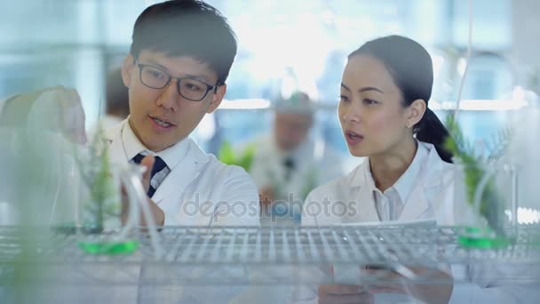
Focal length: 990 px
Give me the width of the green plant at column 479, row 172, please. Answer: approx. 0.08 meters
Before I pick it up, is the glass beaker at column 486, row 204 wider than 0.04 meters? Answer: yep
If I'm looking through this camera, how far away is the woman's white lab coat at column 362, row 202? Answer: approx. 1.69 meters
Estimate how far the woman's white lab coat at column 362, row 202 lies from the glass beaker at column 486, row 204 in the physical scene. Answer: approx. 0.28 meters
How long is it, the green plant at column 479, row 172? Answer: approx. 0.19 meters
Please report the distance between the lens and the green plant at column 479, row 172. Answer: approx. 1.48 meters
